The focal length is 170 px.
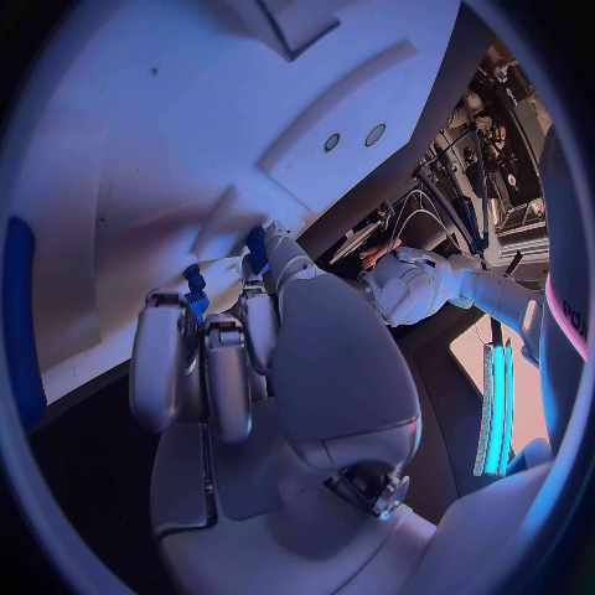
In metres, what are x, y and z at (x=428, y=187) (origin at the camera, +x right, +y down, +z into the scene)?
(0.462, -0.301, 0.411)

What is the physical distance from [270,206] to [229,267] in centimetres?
8.2

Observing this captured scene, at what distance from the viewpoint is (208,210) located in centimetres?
8.7

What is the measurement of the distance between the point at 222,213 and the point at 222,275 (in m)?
0.10

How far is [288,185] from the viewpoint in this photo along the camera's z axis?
104 mm

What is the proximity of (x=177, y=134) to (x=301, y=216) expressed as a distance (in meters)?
0.15

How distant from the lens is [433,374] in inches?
63.47

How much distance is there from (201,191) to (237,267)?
0.11m

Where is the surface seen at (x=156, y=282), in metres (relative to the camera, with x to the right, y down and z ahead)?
(-0.099, -0.009, 0.098)

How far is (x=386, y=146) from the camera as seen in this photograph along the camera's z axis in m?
0.13

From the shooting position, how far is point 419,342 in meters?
2.20

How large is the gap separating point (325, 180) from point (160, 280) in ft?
0.49

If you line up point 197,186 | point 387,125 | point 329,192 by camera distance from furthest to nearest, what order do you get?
point 329,192
point 387,125
point 197,186

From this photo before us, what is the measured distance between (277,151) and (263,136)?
1.2cm

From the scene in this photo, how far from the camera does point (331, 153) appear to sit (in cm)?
9.8

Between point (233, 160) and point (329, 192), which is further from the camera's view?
point (329, 192)

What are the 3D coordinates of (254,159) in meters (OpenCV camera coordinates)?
(-0.021, -0.060, 0.078)

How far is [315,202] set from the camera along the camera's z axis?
6.19 inches

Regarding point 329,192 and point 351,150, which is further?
point 329,192

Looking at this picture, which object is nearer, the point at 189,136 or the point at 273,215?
the point at 189,136

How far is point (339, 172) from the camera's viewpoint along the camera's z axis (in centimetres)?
13.2

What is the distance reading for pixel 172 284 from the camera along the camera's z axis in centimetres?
11.8

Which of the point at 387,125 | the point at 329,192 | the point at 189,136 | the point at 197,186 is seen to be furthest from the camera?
the point at 329,192
